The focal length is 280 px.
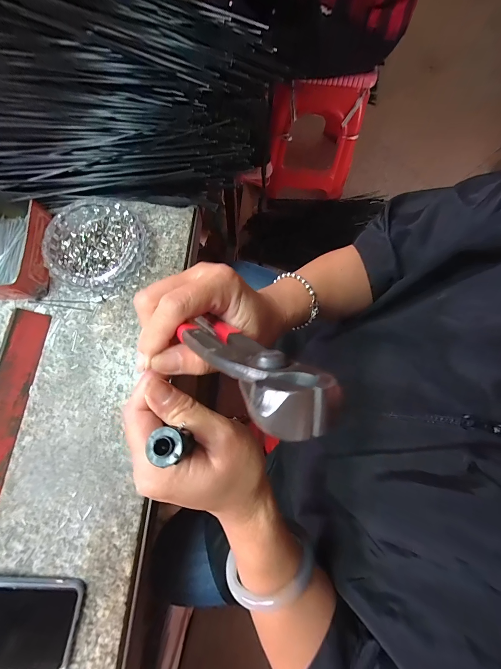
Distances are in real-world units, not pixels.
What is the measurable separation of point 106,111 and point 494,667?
594mm

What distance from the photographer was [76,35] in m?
0.362

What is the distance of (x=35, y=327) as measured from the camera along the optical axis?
344mm

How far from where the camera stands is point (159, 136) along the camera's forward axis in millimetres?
375

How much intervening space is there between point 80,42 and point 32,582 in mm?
628

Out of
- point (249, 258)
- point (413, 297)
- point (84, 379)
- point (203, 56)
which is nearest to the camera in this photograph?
point (413, 297)

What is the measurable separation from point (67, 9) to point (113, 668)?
75.2 centimetres

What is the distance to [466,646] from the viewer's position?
14.6 cm

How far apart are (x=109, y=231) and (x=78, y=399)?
217 mm

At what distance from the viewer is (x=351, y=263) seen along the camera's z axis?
290mm

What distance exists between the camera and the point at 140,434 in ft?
0.516

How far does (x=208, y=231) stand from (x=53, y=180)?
74.3 cm

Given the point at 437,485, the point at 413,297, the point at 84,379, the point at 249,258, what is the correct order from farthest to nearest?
the point at 249,258
the point at 84,379
the point at 413,297
the point at 437,485

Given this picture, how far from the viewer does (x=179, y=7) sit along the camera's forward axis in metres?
0.386

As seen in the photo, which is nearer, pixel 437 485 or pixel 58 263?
pixel 437 485

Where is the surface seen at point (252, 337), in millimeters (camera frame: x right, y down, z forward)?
(1, 2, 188)

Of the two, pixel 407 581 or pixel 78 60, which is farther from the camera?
pixel 78 60

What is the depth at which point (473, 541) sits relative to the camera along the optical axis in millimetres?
159

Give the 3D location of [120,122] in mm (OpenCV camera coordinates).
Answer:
(-172, -279, 374)

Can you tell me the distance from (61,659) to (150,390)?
0.336 metres

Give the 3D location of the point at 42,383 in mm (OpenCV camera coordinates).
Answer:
(-250, 60, 341)

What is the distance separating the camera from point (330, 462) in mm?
274
